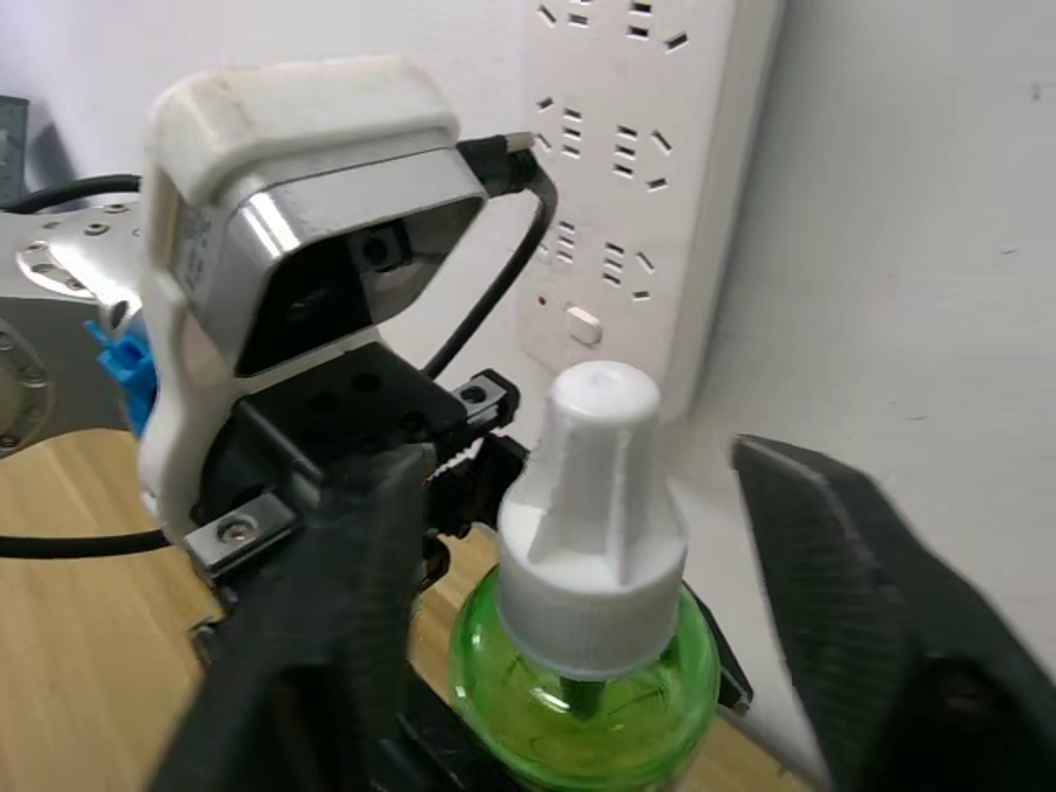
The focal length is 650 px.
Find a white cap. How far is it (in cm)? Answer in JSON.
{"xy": [591, 561], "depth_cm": 8.7}
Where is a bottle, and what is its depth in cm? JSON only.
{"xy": [584, 655], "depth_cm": 9.0}
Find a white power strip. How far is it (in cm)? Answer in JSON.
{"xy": [644, 91], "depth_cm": 19.7}
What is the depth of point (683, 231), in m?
0.21
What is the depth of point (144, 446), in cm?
13.8
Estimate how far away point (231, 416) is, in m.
0.13
